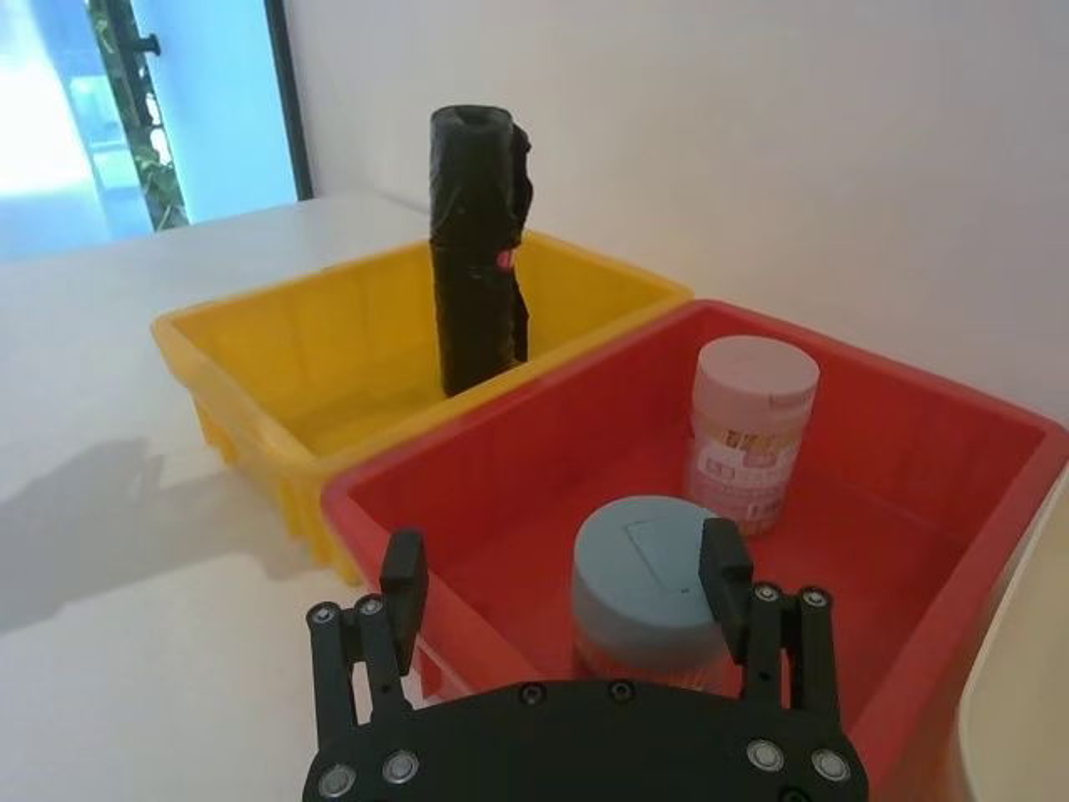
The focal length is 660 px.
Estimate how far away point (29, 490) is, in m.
0.325
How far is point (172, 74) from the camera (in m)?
1.213
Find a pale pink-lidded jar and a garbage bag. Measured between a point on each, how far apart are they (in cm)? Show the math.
Pale pink-lidded jar: at (752, 426), depth ≈ 26.3 cm
Garbage bag: at (476, 251), depth ≈ 33.6 cm
Offset in the image plane ≈ 14.6 cm
Depth offset = 33.6 - 26.3 = 7.3 cm
Distance = √(offset in the image plane² + depth offset²) = √(14.6² + 7.3²) = 16.3 cm
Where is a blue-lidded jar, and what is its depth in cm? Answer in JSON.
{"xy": [643, 577], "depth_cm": 17.6}
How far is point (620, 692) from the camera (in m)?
0.111
